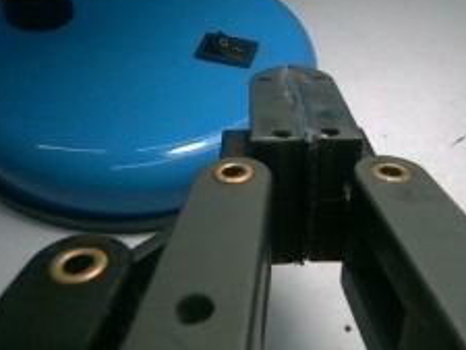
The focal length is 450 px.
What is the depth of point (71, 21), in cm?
17.4
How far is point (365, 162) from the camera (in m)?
0.078
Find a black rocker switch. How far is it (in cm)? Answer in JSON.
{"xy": [226, 48], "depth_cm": 16.7}
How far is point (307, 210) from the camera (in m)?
0.085
